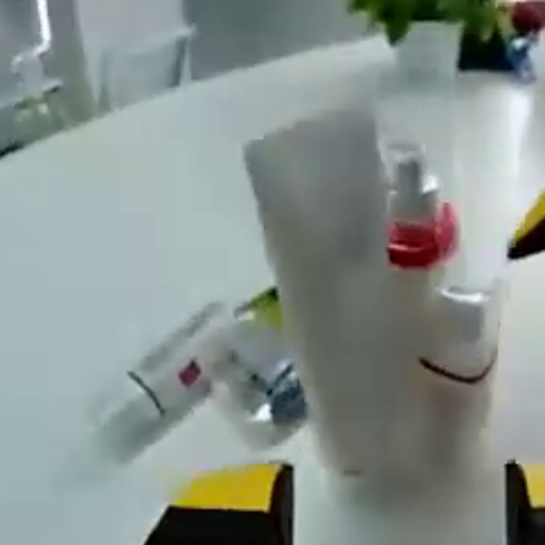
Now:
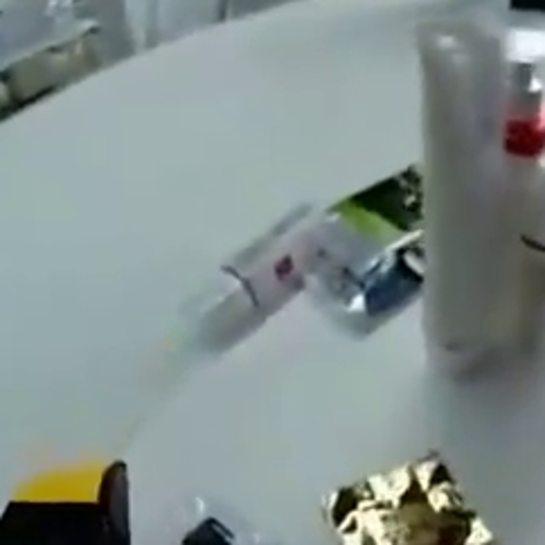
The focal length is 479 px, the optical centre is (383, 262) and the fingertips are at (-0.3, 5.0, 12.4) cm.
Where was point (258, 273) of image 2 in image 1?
[162, 379]
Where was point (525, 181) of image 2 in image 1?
[417, 295]
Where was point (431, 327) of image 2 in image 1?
[325, 452]
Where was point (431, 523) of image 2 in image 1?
out of view
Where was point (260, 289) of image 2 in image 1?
[164, 396]
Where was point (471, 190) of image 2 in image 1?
[344, 313]
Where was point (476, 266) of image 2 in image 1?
[365, 391]
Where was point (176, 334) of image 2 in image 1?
[86, 439]
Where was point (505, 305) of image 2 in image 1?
[408, 428]
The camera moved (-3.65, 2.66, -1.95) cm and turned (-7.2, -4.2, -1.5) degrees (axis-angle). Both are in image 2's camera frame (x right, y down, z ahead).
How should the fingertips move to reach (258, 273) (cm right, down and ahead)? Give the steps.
Match in image 1: (162, 379)
Lens distortion: too large to triangulate
Depth ≈ 29.2 cm
Right of the camera ≈ -7.8 cm
Down from the camera ≈ 0.7 cm
Offset = (right, down, depth) - fingertips = (-7.8, 0.7, 29.2) - (-0.3, 5.0, 12.4) = (-7.5, -4.3, 16.8) cm
Between the fingers? no
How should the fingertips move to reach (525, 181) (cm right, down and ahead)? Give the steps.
Match in image 1: (417, 295)
Lens distortion: too large to triangulate
Depth ≈ 20.5 cm
Right of the camera ≈ 6.3 cm
Down from the camera ≈ -3.6 cm
Offset = (right, down, depth) - fingertips = (6.3, -3.6, 20.5) - (-0.3, 5.0, 12.4) = (6.6, -8.6, 8.1) cm
Between the fingers? no
